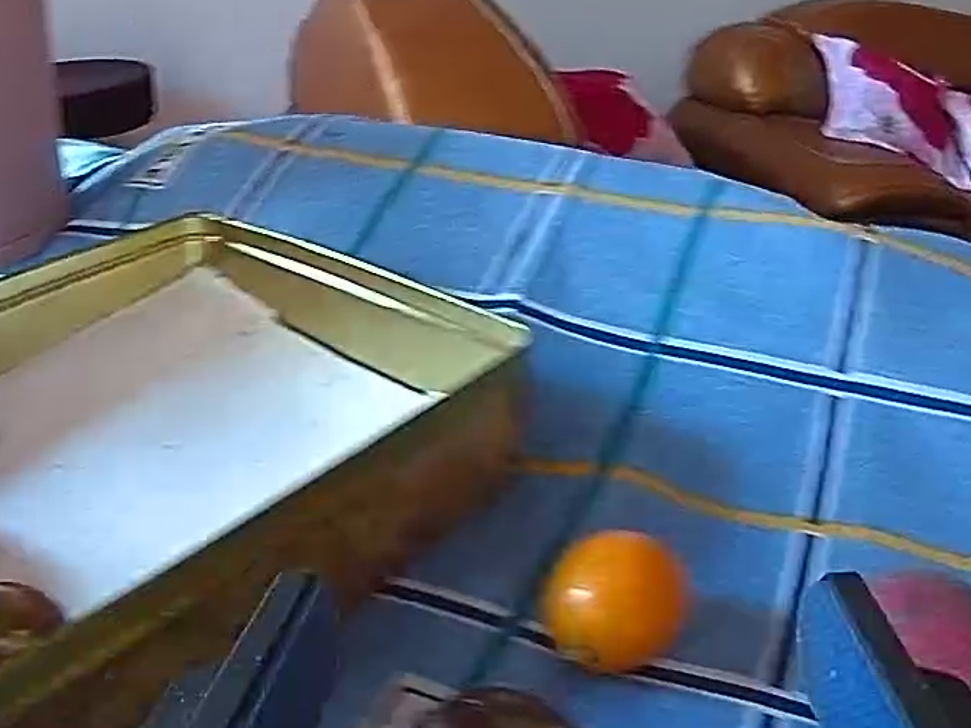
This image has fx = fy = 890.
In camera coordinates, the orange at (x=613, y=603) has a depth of 9 inches.
